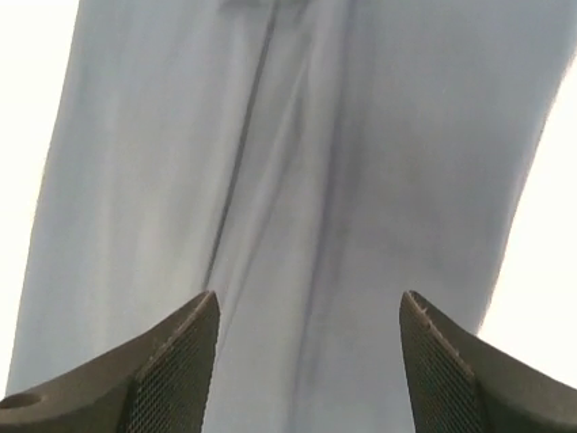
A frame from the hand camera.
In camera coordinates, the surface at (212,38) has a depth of 0.258 meters.
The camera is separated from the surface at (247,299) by 0.266 meters.
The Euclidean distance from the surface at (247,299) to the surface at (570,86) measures 0.174 meters.
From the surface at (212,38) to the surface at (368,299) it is 0.144 meters.
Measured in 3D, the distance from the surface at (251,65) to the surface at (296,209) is 0.071 meters.
